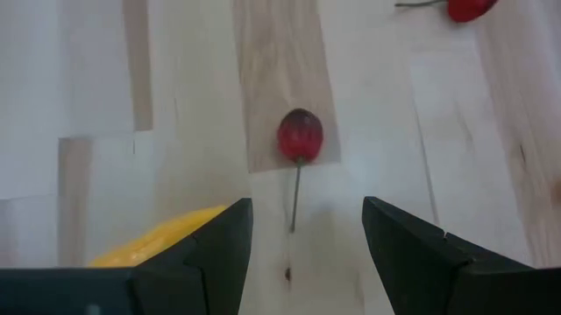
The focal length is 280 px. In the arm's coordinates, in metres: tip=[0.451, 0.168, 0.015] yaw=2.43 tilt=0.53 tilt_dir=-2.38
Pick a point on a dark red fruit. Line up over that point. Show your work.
Dark red fruit: pixel (301, 129)
Going straight down, the gripper lands at: (300, 207)
Error right in the picture ≈ -0.001 m
Error up in the picture ≈ 0.035 m
Picture right, in the arm's axes = (cos(yaw), sin(yaw)) = (cos(2.43), sin(2.43)) = (-0.757, 0.653)
Picture up, in the arm's axes = (-sin(yaw), cos(yaw)) = (-0.653, -0.757)
Move = error right · picture right + error up · picture up = -0.001 · (-0.757, 0.653) + 0.035 · (-0.653, -0.757) = (-0.022, -0.027) m
Goal = tip + move = (0.451, 0.168) + (-0.022, -0.027) = (0.429, 0.141) m
Distance to move = √((-0.022)² + (-0.027)²) = 0.035 m
Lined up before moving (within 0.02 m)? 0.035 ≥ 0.02, so no
